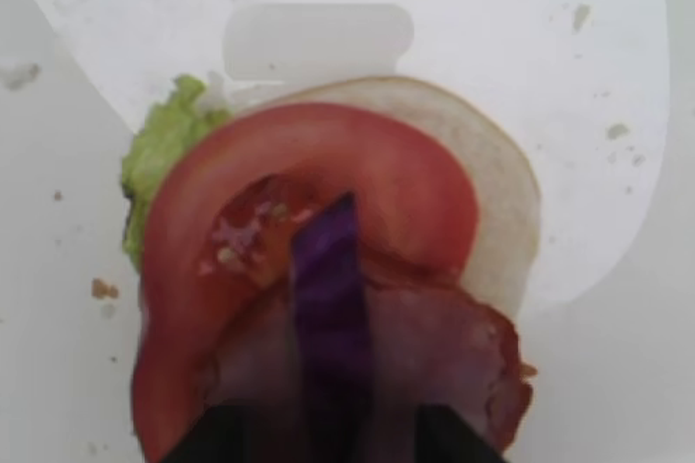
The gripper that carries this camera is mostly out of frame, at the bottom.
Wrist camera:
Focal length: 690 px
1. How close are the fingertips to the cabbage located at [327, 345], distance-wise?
approximately 2.0 centimetres
